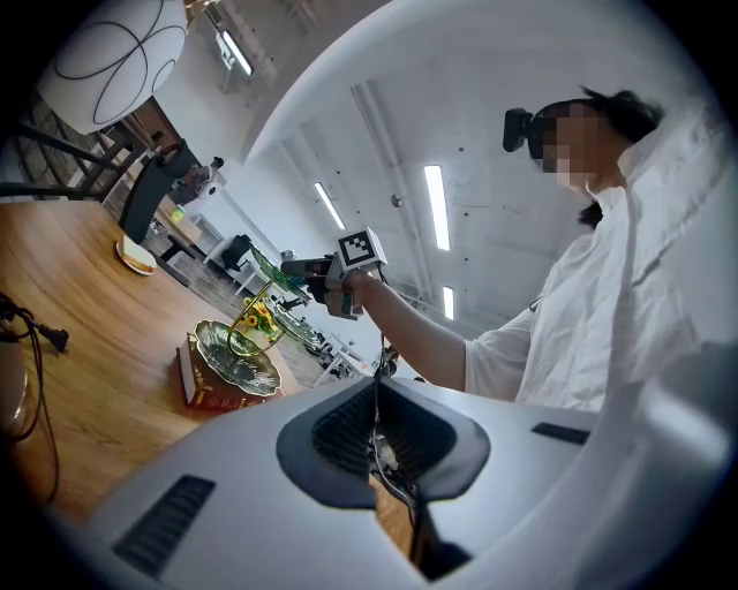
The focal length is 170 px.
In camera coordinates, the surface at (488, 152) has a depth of 1.65 m.
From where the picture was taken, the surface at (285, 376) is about 0.63 m away.
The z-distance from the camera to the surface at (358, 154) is 2.77 m.
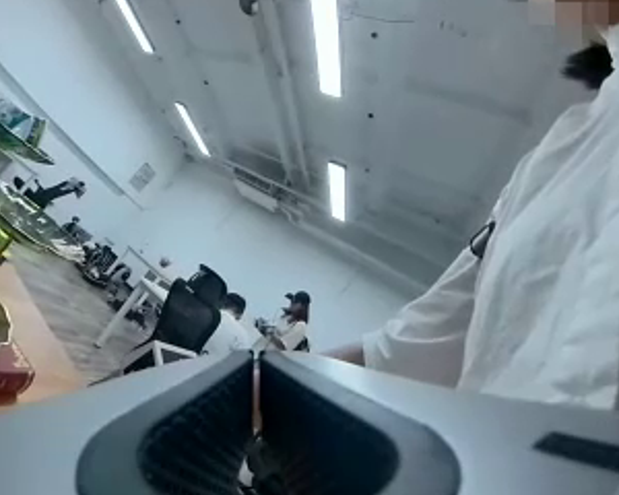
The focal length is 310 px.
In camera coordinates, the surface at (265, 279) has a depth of 5.17 m.
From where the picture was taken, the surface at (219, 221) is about 5.42 m away.
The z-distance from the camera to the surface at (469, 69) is 2.47 m.
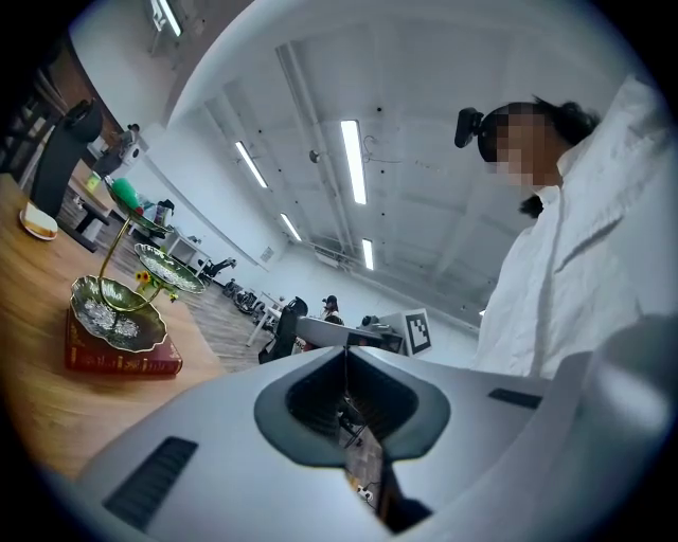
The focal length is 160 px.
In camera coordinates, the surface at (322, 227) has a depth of 4.98 m.
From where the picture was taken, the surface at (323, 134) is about 2.40 m away.
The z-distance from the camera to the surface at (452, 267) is 3.74 m.
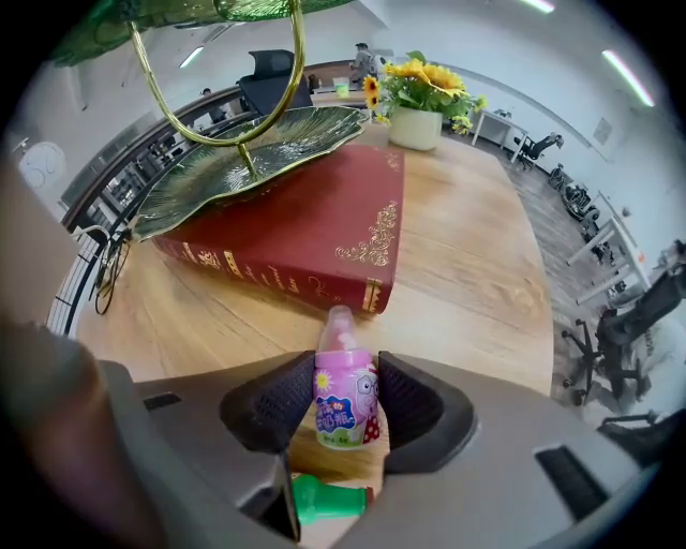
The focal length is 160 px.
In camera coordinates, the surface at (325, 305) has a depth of 0.12 m.
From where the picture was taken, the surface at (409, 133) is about 0.23 m away.
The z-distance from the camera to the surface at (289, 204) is 0.11 m.
